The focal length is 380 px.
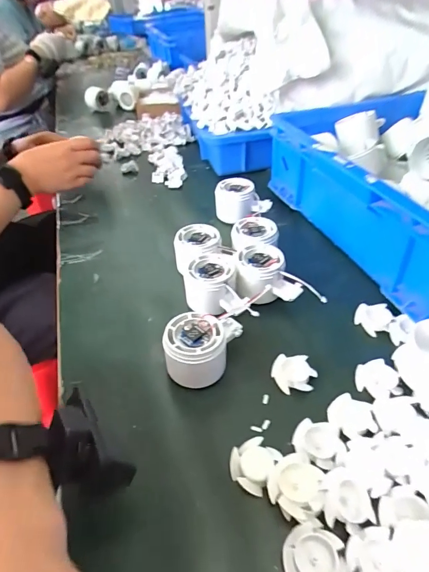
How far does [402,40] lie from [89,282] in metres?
0.710

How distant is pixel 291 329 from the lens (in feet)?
1.399

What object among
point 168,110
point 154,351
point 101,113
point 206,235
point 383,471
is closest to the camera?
point 383,471

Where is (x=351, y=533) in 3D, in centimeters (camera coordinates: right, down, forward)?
(9.3, 16.9, 25.9)

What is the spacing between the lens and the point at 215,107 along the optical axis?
2.337 ft

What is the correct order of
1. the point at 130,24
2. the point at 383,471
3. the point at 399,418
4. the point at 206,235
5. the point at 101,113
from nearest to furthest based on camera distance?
the point at 383,471, the point at 399,418, the point at 206,235, the point at 101,113, the point at 130,24

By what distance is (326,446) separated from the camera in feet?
1.031

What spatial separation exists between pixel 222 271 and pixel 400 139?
1.288ft

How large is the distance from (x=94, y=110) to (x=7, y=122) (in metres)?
0.314

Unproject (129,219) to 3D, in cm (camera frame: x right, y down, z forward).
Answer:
(-13.7, -10.7, 61.4)

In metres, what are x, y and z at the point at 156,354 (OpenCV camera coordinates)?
(-0.061, 0.072, 0.400)

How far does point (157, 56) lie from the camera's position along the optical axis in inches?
52.59

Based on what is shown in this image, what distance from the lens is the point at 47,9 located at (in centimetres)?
206.6

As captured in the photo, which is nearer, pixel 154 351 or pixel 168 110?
pixel 154 351

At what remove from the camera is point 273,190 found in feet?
2.115

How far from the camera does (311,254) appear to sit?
51.7 cm

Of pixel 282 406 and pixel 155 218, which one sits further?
pixel 155 218

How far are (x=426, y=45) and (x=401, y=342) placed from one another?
53.6 cm

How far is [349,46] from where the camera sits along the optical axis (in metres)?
0.659

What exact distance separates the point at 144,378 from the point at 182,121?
670 millimetres

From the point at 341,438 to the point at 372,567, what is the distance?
0.089 metres

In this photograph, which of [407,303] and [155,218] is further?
[155,218]

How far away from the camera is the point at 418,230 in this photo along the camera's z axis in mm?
379
